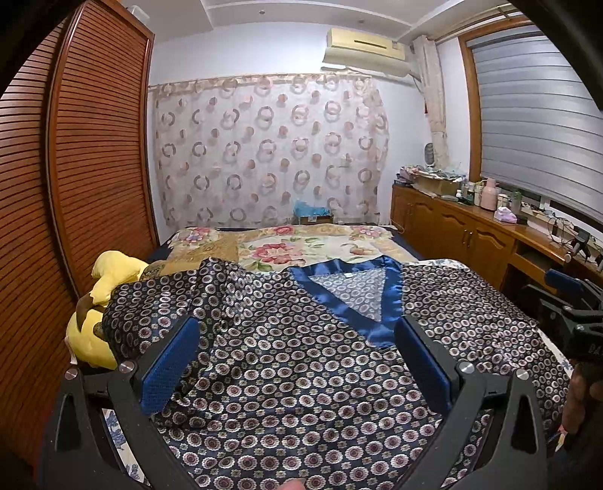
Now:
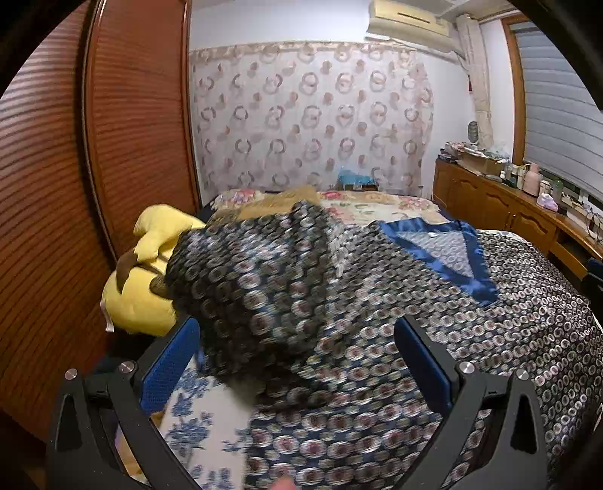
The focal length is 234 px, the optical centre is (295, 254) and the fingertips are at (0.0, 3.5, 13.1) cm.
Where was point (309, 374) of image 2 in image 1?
[184, 403]
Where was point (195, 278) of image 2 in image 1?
[116, 327]
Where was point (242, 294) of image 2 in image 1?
[139, 342]
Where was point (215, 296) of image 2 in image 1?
[127, 342]
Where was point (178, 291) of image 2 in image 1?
[109, 336]
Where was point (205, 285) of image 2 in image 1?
[121, 333]
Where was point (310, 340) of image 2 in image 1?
[190, 379]
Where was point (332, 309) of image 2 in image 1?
[215, 355]
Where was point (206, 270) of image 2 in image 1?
[122, 322]
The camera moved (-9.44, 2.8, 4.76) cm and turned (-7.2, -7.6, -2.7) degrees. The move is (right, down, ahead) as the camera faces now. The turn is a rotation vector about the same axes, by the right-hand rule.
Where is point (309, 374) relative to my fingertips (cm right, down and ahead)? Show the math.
Match in image 1: (184, 403)
Lens distortion: too large to triangulate
Depth by eye ≈ 15.1 cm
Right of the camera ≈ 1.0 cm
Down from the camera ≈ 8.6 cm
Offset = (right, down, depth) − fingertips = (1.0, 8.6, 15.1) − (0.0, 3.5, 13.1) = (1.0, 5.1, 2.0) cm
Would closing now pinch that exact spot? no
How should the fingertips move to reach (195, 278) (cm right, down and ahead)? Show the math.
Match in image 1: (116, 327)
Lens distortion: too large to triangulate
Depth by eye ≈ 18.7 cm
Right of the camera ≈ -8.5 cm
Down from the camera ≈ 2.1 cm
Offset = (right, down, depth) − fingertips = (-8.5, 2.1, 18.7) − (0.0, 3.5, 13.1) = (-8.5, -1.4, 5.6) cm
Would closing now pinch that exact spot? no
